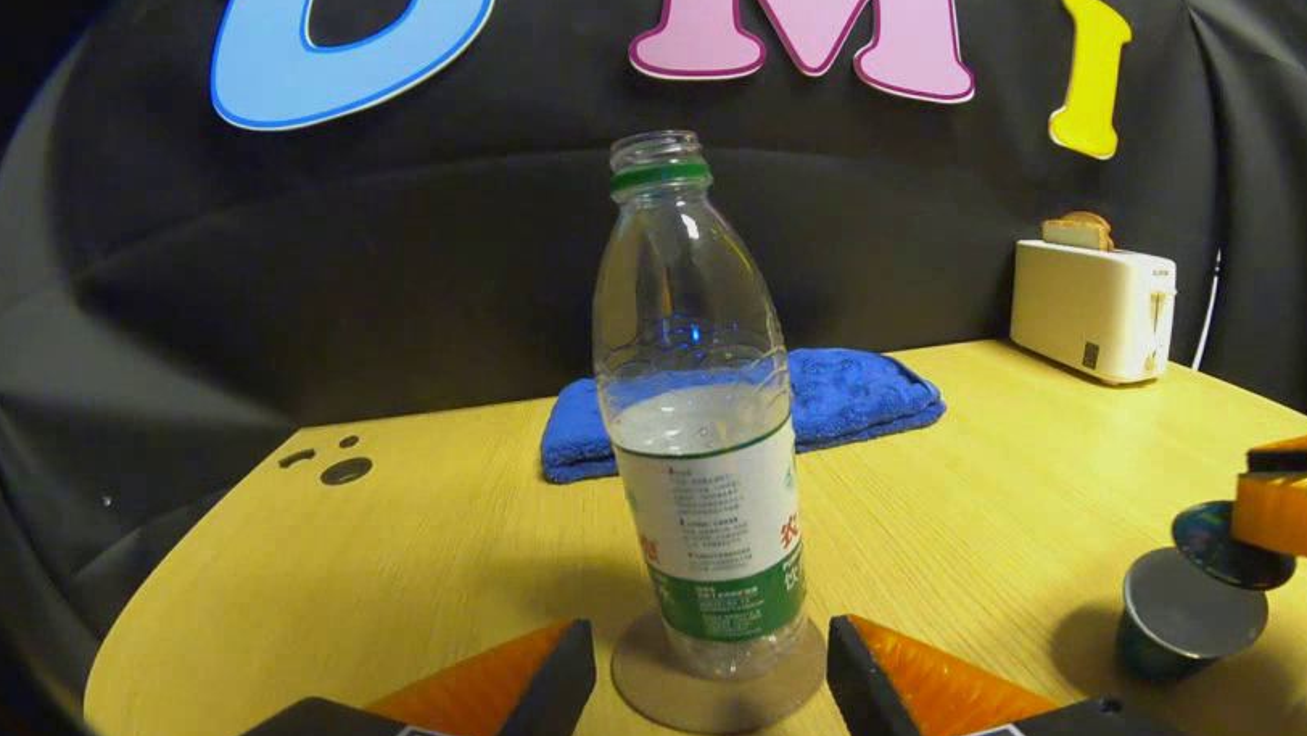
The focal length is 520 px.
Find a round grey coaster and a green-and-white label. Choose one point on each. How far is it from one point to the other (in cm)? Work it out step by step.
Round grey coaster: pixel (715, 696), depth ≈ 17.8 cm
Green-and-white label: pixel (718, 524), depth ≈ 15.0 cm
Difference in the image plane ≈ 9.5 cm
Depth difference = 17.8 - 15.0 = 2.8 cm
Distance = √(difference in the image plane² + depth difference²) = √(9.5² + 2.8²) = 9.9 cm
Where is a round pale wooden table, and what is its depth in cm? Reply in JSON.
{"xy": [1019, 511], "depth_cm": 29.5}
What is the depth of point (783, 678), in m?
0.185
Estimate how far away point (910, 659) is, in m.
0.111
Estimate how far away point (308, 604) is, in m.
0.215
